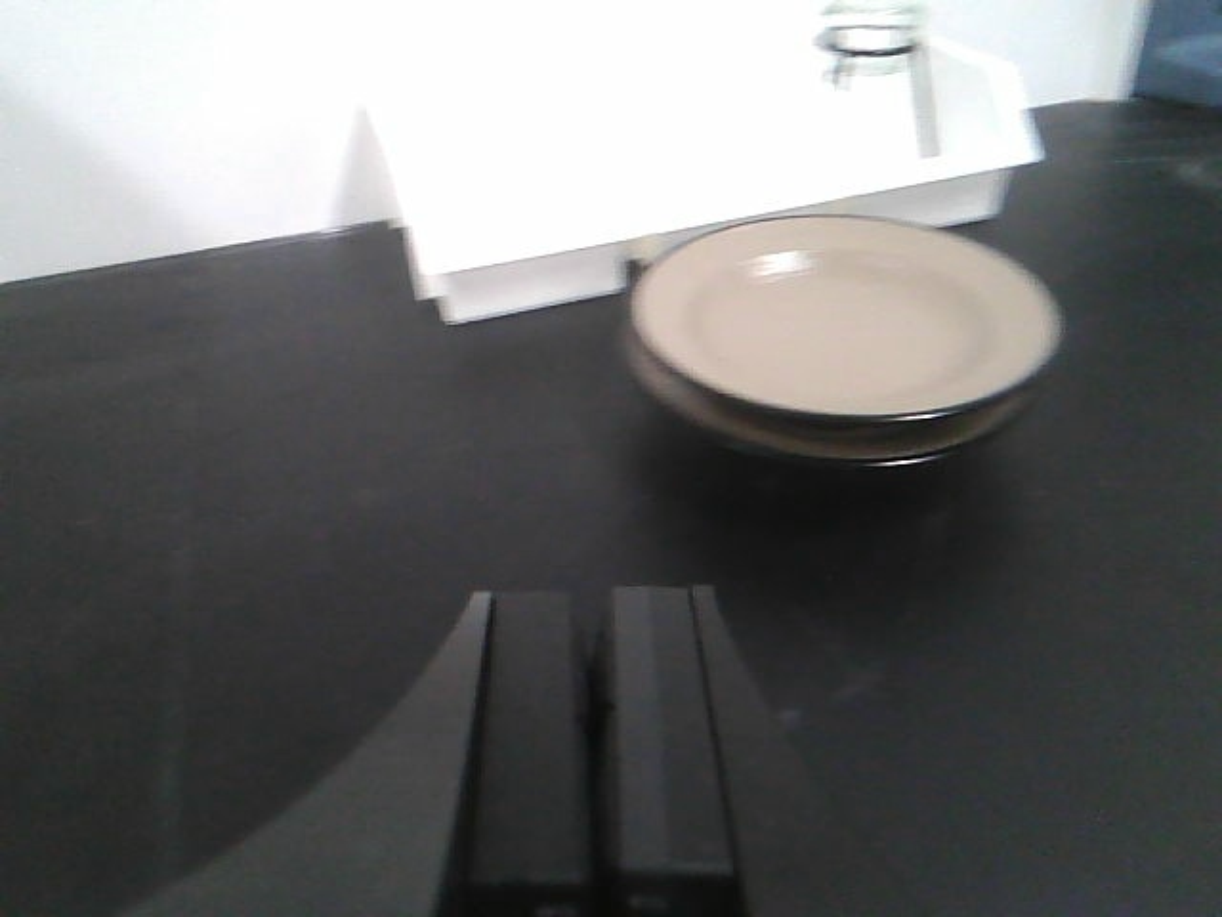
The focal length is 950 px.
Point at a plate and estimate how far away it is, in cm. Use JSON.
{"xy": [816, 316], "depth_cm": 55.7}
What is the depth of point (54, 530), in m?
0.515
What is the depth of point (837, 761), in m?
0.370
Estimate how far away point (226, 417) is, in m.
0.595
